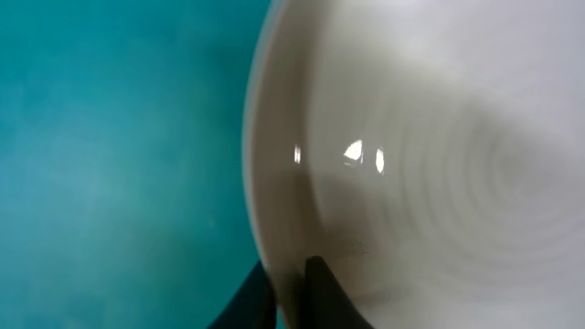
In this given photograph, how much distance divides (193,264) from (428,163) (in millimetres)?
86

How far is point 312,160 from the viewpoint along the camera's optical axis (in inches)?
3.67

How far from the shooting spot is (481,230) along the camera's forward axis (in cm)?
9.8

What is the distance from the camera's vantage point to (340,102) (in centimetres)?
9.0

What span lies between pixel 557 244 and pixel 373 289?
0.204 feet

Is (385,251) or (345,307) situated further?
(385,251)

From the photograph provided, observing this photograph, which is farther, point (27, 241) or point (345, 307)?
point (27, 241)

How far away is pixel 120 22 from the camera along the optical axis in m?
0.086

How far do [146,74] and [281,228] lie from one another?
0.063 meters

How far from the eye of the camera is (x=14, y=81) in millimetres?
88

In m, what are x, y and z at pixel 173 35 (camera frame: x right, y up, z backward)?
(-0.034, 0.038, -0.087)

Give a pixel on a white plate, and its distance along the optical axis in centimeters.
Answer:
(439, 164), 9.5 centimeters

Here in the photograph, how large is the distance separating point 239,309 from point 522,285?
0.331 feet

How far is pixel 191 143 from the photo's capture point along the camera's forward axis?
9.4 cm

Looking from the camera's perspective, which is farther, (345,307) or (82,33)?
(82,33)

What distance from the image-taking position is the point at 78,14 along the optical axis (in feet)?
0.280

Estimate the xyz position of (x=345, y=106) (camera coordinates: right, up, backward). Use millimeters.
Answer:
(17, 17, -90)

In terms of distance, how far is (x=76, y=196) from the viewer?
96mm
